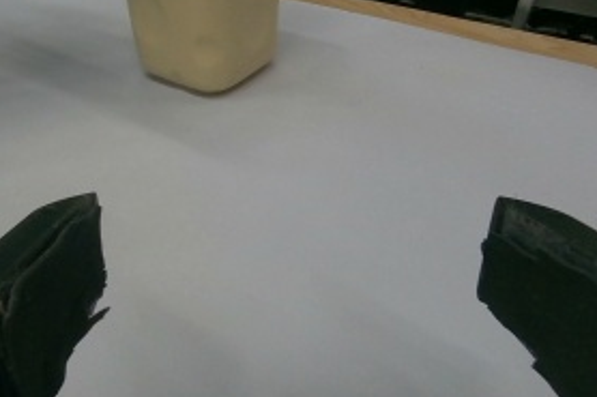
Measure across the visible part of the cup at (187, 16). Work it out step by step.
Actual size ≈ 9.9 cm
Edges: (129, 16), (278, 16)
Size in the image = 278 − 129 = 149 px
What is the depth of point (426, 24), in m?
0.46
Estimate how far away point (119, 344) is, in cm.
17.9
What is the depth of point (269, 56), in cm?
33.8
